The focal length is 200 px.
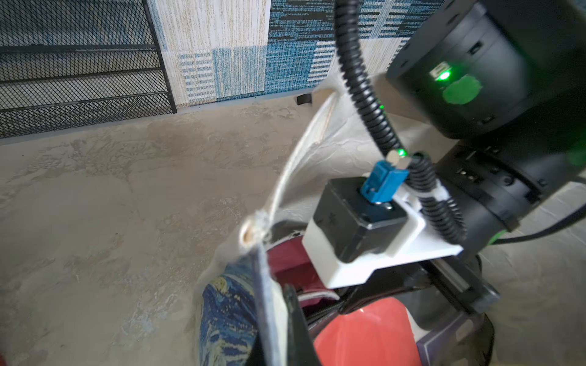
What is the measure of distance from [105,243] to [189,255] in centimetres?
12.1

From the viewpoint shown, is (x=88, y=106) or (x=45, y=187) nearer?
(x=45, y=187)

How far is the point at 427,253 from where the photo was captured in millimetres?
114

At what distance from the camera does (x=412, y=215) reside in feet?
0.298

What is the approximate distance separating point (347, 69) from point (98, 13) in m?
0.436

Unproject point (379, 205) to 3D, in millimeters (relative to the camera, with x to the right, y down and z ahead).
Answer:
(43, 12, 91)

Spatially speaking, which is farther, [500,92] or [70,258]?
[70,258]

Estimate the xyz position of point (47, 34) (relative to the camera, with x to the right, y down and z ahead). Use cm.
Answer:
(-35.4, -20.2, 30.6)

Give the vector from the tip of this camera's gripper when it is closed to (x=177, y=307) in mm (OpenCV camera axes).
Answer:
(-142, 113, 180)

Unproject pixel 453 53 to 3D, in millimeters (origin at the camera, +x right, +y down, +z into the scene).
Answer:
(83, -57, 100)

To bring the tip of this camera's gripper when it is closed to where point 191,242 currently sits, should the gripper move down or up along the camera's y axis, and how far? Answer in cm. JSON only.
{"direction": "down", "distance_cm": 4.4}

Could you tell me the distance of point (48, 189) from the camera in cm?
32.5

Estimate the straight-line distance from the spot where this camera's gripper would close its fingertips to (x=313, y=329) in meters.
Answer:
0.081

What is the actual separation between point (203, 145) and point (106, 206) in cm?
18.4

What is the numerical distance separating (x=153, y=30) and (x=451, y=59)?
0.437m

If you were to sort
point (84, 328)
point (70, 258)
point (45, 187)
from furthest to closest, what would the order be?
point (45, 187) > point (70, 258) > point (84, 328)

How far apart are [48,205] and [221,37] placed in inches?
15.82

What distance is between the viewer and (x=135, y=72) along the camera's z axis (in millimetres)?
382

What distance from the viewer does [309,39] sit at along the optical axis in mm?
509

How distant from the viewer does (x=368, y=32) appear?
567 millimetres

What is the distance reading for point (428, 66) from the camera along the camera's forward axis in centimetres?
10.6

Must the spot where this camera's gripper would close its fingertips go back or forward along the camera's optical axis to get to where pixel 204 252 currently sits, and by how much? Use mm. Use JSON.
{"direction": "forward", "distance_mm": 221}

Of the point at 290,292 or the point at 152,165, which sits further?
the point at 152,165

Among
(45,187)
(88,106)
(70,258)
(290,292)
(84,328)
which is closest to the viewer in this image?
(290,292)

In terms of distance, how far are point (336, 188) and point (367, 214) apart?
0.018 m

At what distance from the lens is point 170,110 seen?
45.6 centimetres

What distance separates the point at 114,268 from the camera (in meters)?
0.286
